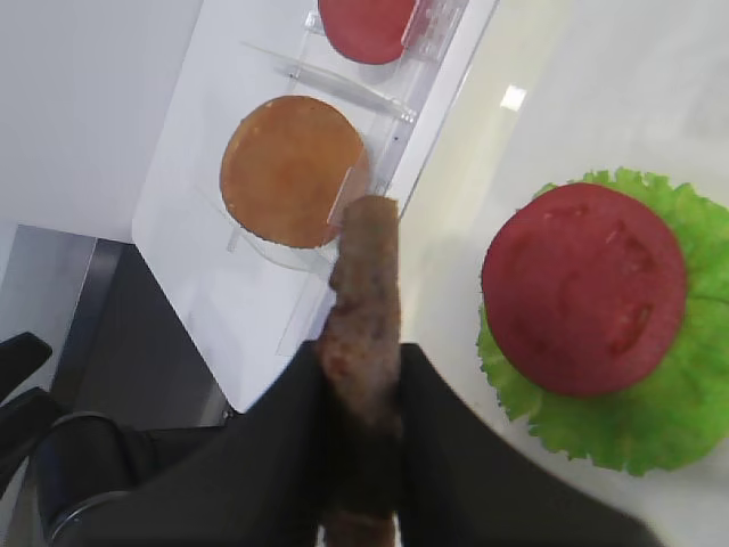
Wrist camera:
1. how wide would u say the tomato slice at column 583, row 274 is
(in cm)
Approx. 8.0 cm
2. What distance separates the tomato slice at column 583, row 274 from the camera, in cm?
Approx. 22.1 cm
